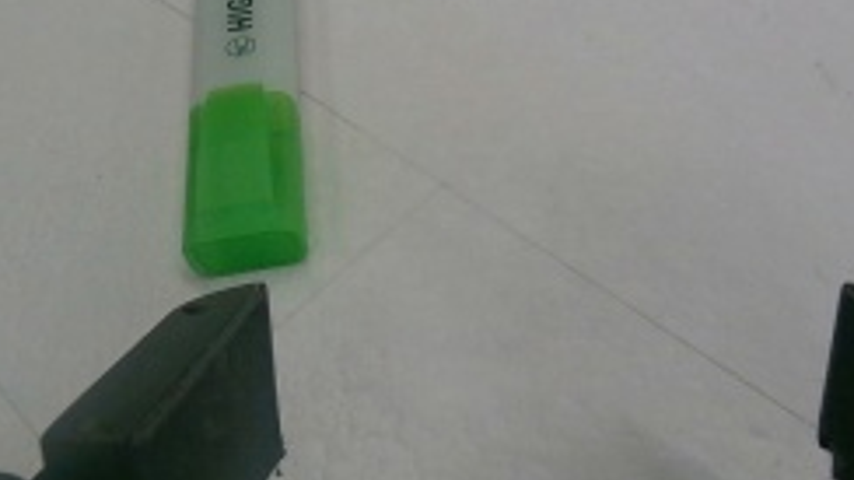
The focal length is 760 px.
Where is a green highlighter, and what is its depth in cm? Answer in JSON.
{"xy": [243, 190], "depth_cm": 15.3}
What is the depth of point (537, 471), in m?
0.134
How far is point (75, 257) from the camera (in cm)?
16.4
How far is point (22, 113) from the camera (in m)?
0.191
